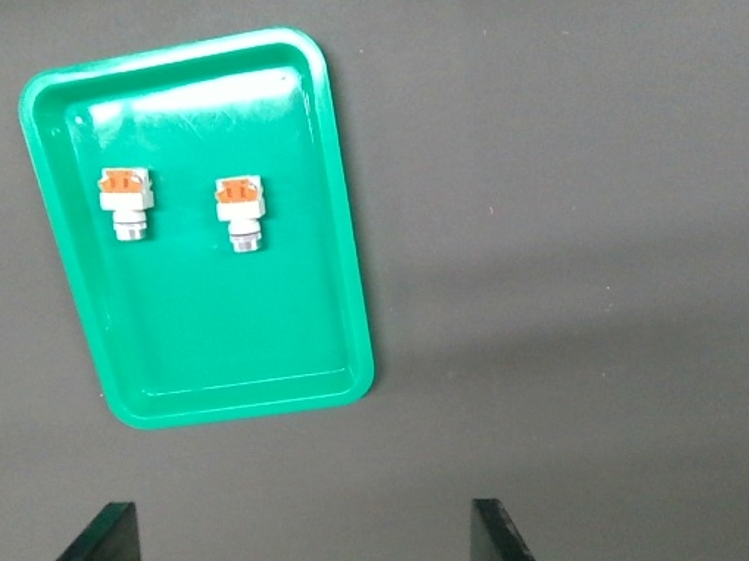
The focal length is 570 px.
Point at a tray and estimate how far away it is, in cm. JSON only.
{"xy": [206, 332], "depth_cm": 55.7}
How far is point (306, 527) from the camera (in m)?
0.623
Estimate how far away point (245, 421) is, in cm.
58.7
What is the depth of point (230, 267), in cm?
53.6
